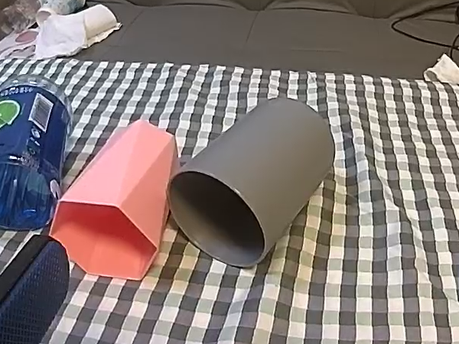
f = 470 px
- If this photo were turned upside down, would the grey round cup at (256, 152) show up to the right or left of the blue bottle at (18, 159)?
- left
- If a scanner bar swept this photo starting at its right side, which would it pass over sooner, the grey round cup at (256, 152) or the blue bottle at (18, 159)?
- the grey round cup
